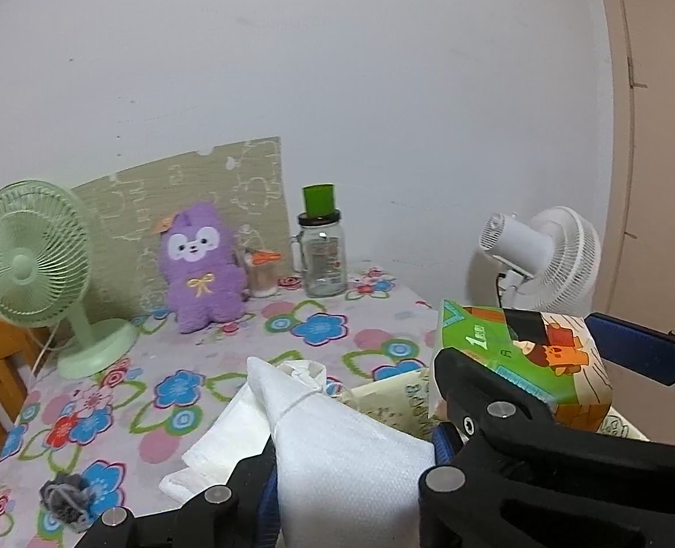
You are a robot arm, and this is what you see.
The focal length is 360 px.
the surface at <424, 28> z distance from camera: 64.4 centimetres.
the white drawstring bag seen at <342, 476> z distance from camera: 8.0 centimetres.
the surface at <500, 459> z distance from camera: 6.2 centimetres.
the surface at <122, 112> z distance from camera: 52.4 centimetres.
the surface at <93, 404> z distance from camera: 39.4 centimetres.
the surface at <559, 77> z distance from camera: 78.1 centimetres.
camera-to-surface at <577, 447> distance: 5.5 centimetres.
